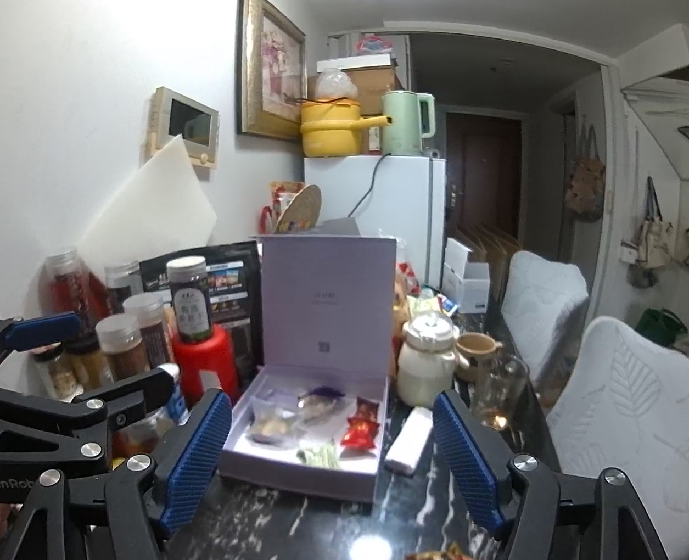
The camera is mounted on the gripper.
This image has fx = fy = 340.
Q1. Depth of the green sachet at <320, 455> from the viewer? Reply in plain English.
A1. From the look of it, the green sachet at <320, 455> is 425 mm from the camera.

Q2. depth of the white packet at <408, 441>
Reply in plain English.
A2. The distance from the camera to the white packet at <408, 441> is 445 mm.

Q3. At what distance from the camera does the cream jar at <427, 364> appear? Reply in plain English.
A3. The distance from the camera to the cream jar at <427, 364> is 507 mm.

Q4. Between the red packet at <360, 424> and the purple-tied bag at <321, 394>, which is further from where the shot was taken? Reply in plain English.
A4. Between the purple-tied bag at <321, 394> and the red packet at <360, 424>, the greater distance from the camera belongs to the purple-tied bag.

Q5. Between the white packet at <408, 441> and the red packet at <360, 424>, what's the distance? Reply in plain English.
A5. The distance separating the white packet at <408, 441> and the red packet at <360, 424> is roughly 76 mm.

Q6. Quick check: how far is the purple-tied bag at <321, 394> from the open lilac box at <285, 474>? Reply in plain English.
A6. The purple-tied bag at <321, 394> and the open lilac box at <285, 474> sit about 179 mm from each other.

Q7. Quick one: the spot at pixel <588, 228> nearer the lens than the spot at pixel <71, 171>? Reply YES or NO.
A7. NO.

